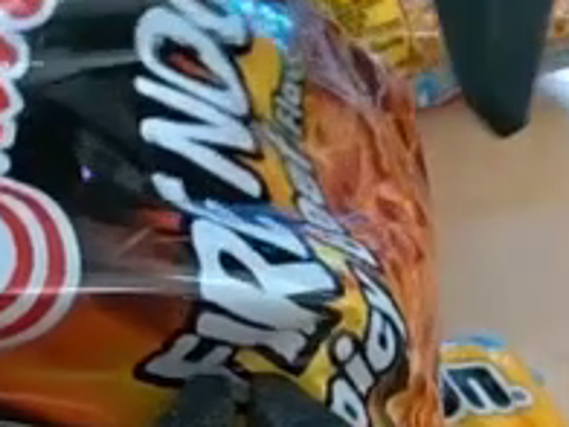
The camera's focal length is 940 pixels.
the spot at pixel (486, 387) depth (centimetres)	19.1
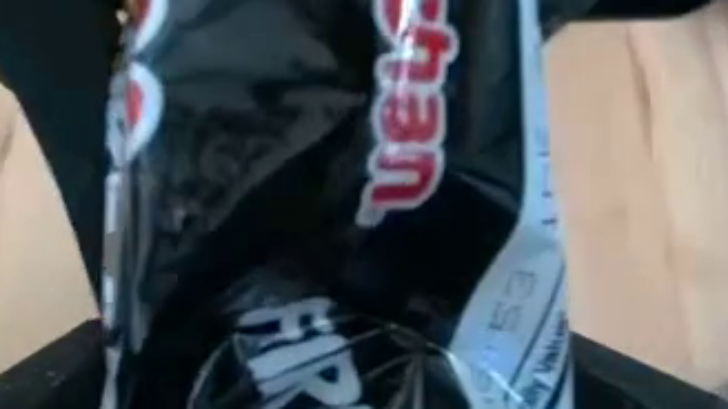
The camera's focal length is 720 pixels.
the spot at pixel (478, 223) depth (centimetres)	8.3
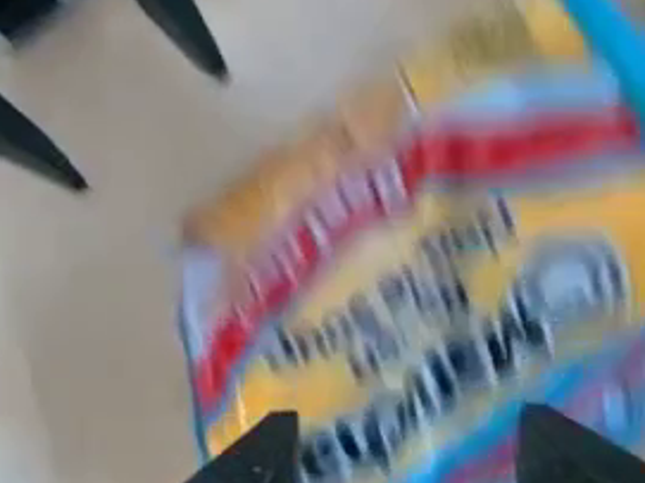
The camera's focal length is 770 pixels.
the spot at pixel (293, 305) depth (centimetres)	17.9
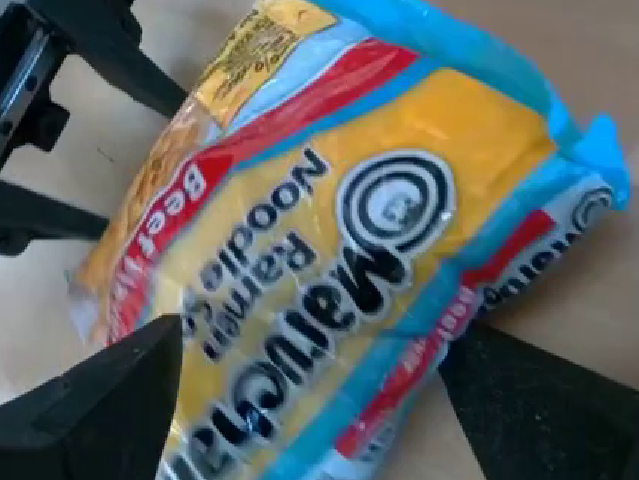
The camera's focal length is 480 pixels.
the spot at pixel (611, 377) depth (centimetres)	7.3
